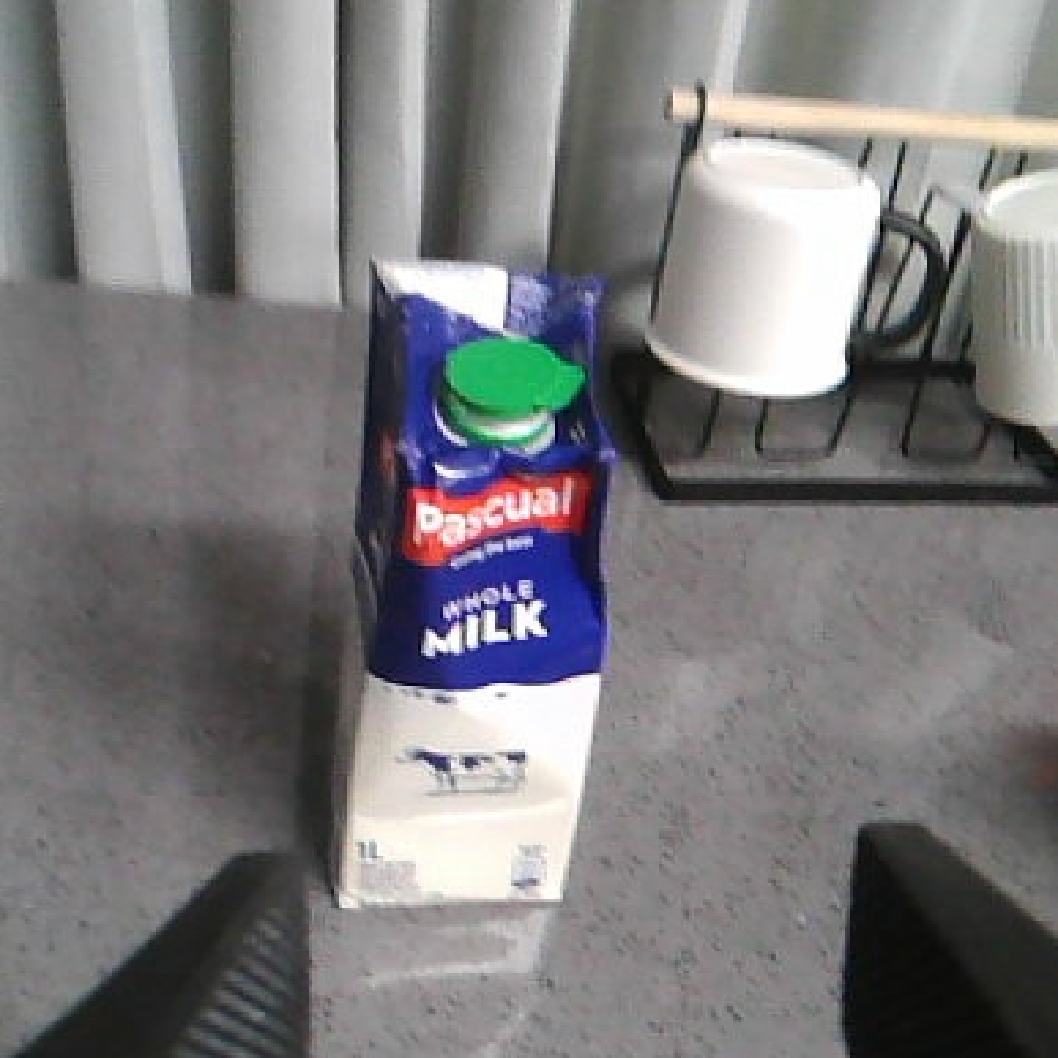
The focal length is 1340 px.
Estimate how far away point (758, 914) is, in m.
0.463
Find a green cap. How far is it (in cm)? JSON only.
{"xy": [501, 384], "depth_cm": 34.1}
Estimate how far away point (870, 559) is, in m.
0.644
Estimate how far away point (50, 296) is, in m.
0.718
